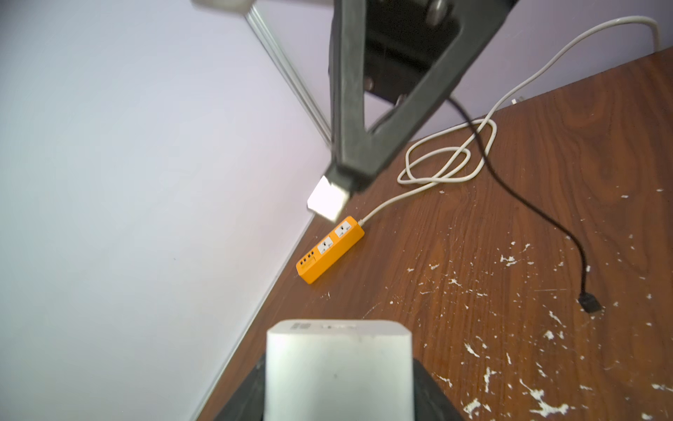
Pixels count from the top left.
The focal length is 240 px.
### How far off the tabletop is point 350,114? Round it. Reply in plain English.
Its height is 27 cm.

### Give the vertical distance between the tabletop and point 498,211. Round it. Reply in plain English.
Its height is 0 cm.

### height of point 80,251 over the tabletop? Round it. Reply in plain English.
Its height is 30 cm.

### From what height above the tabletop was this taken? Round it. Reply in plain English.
It's 29 cm up.

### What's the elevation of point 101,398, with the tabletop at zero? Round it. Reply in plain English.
Its height is 14 cm.

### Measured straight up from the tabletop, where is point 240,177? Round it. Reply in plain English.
Its height is 20 cm.

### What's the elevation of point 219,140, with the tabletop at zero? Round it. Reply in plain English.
Its height is 29 cm.

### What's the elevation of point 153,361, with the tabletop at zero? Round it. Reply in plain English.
Its height is 11 cm.

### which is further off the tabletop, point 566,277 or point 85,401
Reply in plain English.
It's point 85,401.

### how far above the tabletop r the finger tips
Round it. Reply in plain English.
I'd estimate 21 cm.

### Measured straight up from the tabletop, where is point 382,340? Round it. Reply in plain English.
Its height is 23 cm.

